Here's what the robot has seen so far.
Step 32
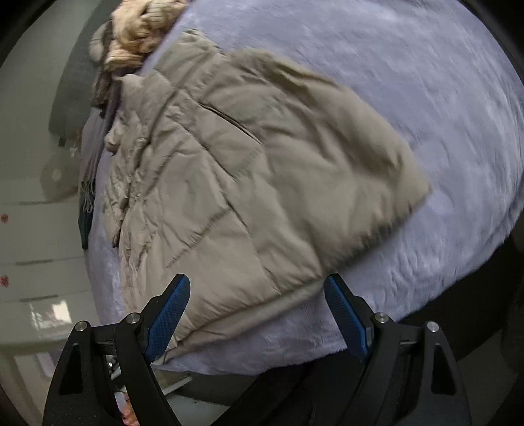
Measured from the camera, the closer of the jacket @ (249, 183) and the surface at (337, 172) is the surface at (337, 172).
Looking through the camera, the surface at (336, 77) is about 5.3 inches away.
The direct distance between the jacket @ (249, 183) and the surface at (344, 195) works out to 2.8 inches.
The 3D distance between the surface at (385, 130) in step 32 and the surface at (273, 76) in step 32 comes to 4.3 inches.
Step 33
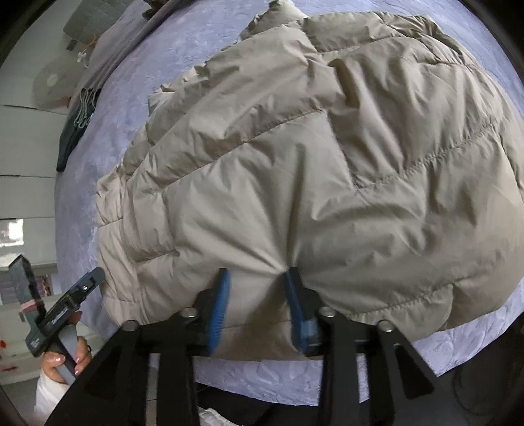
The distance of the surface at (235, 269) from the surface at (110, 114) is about 23.4 inches.
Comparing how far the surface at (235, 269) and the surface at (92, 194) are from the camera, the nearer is the surface at (235, 269).
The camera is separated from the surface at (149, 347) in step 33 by 2.4 inches.
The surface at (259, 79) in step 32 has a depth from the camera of 6.0 inches.
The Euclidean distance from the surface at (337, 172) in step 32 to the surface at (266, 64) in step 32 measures 5.1 inches.
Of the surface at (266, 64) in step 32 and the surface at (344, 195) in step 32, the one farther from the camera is the surface at (266, 64) in step 32.
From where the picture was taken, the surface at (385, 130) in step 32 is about 3.7 inches away.
